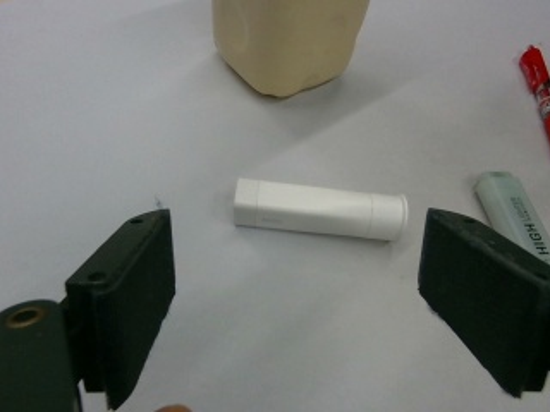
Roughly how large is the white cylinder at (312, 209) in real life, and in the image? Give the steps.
Actual size ≈ 8.9 cm
Endpoints: (234, 201), (406, 219)
Apparent size = sqrt((406 - 234)^2 + (219 - 201)^2) = 173 px
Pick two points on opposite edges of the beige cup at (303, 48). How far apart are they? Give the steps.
Actual size ≈ 9.4 cm
Endpoints: (219, 48), (353, 48)
Apparent size = 353 - 219 = 134 px
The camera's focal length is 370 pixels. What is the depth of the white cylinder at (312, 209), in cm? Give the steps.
Distance = focal length * actual size / apparent size = 370 * 8.9 / 173 = 19.0 cm
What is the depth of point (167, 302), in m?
0.096
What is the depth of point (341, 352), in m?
0.172
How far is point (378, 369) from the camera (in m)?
0.169
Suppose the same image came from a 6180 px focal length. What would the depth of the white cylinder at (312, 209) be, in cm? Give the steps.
Distance = focal length * actual size / apparent size = 6180 * 8.9 / 173 = 317.9 cm
